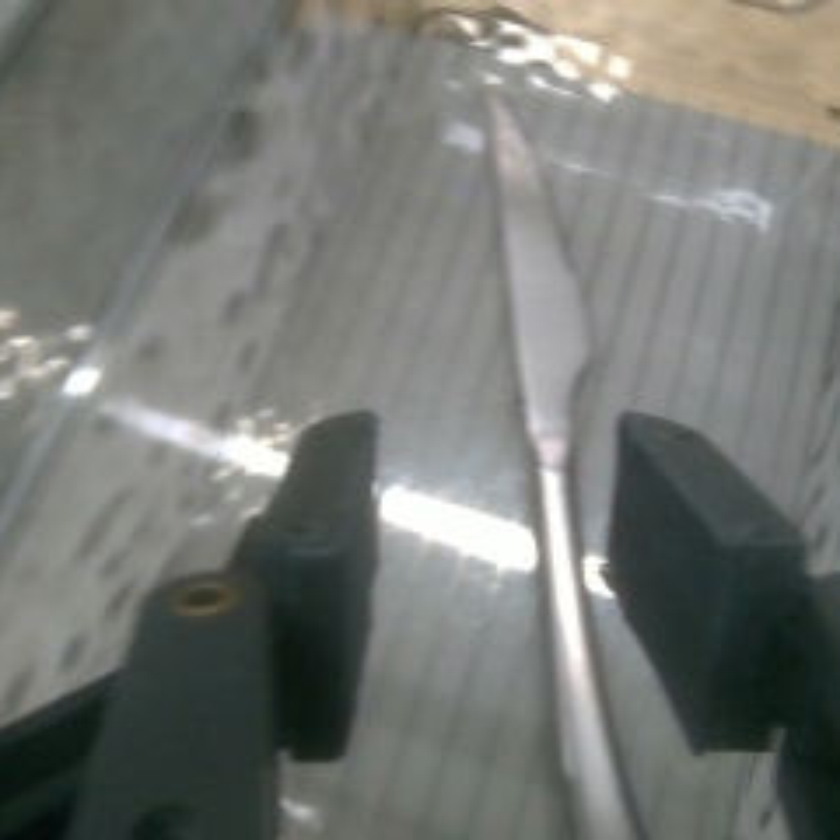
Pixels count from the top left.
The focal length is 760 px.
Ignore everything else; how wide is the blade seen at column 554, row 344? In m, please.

0.017 metres.

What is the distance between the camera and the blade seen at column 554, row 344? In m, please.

0.214 metres.

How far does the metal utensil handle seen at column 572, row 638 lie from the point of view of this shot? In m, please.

0.188 metres.

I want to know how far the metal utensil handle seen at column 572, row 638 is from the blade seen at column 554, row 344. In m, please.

0.080 metres.

